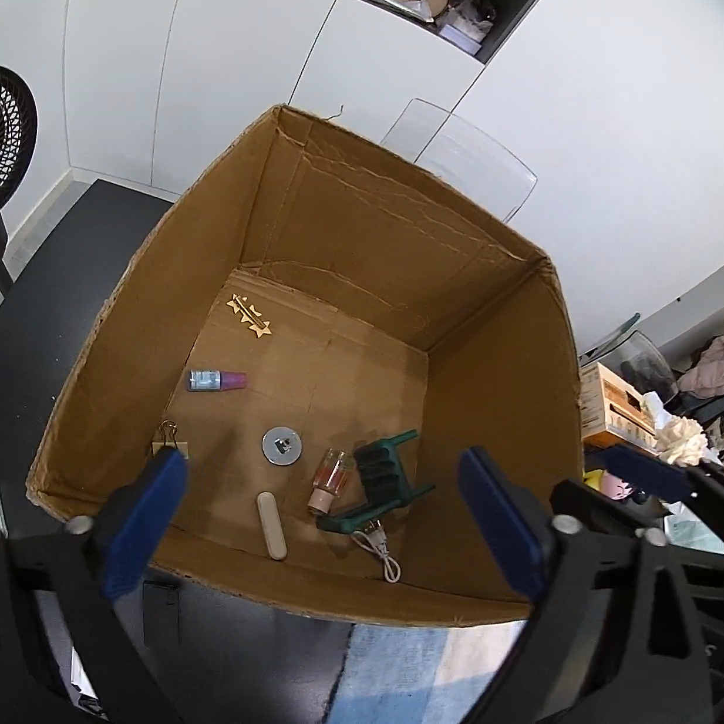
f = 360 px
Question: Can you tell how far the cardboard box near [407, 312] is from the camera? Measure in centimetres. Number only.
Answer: 40.3

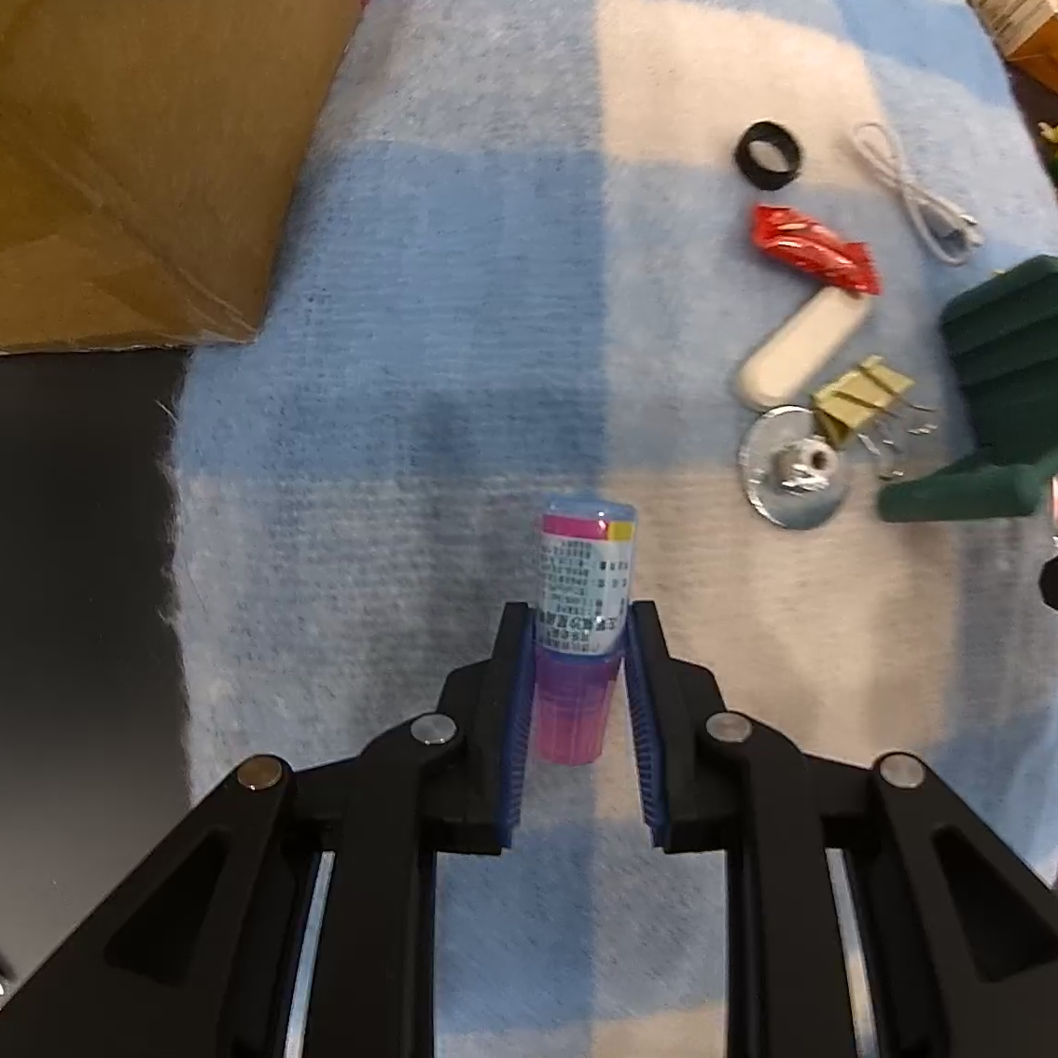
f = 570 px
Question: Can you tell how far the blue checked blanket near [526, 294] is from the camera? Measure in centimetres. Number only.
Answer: 16.0

